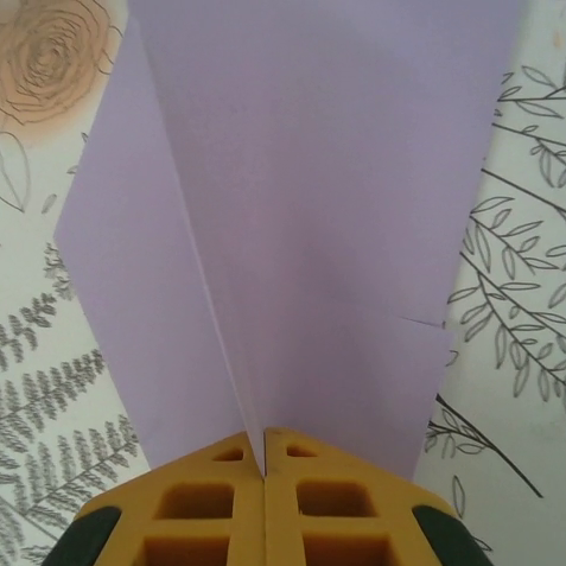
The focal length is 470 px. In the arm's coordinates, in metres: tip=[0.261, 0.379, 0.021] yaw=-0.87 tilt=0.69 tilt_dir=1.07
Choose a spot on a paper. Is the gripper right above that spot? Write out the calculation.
Paper: at (320, 214)
Spot straight below the gripper: (272, 449)
Offset right in the image ~ 0.012 m
Offset up in the image ~ 0.050 m
Image right, in the arm's axes = (cos(yaw), sin(yaw)) = (cos(-0.87), sin(-0.87)) = (0.645, -0.764)
Image up, in the arm's axes = (-sin(yaw), cos(yaw)) = (0.764, 0.645)
Move = offset right * image right + offset up * image up = 0.012 * (0.645, -0.764) + 0.050 * (0.764, 0.645) = (0.046, 0.023) m
Target = tip + move = (0.261, 0.379) + (0.046, 0.023) = (0.307, 0.402) m
Length of the move = sqrt(0.046**2 + 0.023**2) = 0.051 m
Lined up (within 0.02 m)? 0.051 >= 0.02, so no
